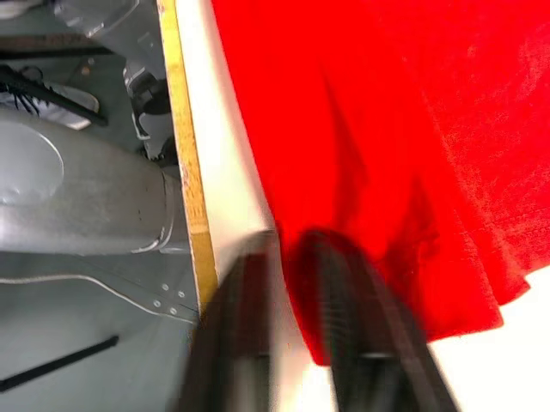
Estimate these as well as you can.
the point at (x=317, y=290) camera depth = 8.3cm
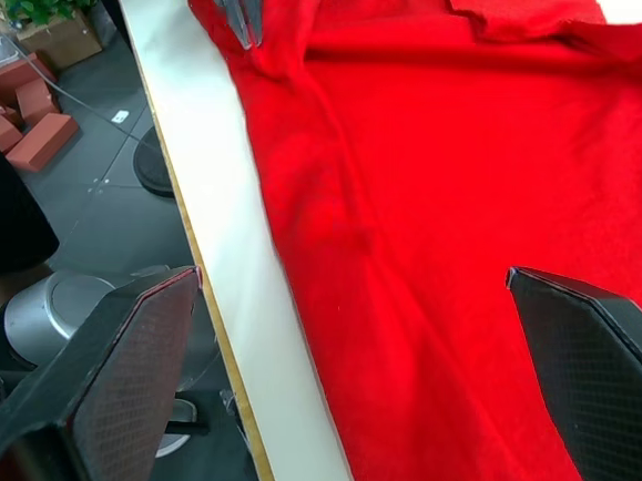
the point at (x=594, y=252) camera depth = 18.0cm
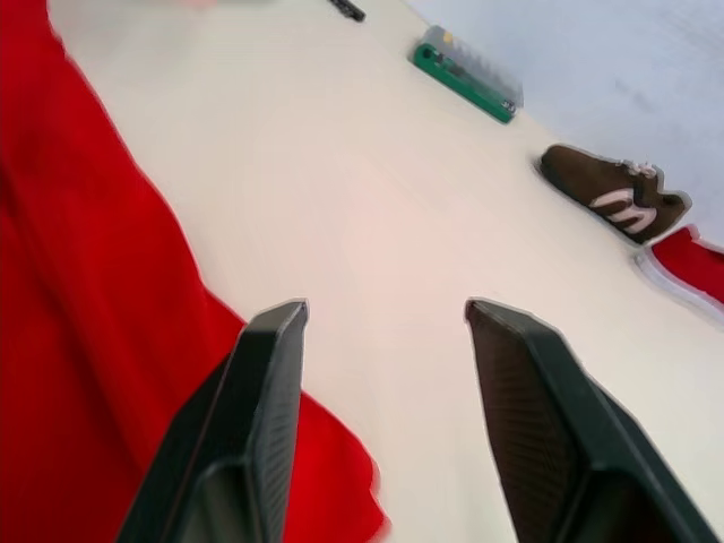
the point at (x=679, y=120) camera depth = 56.1cm
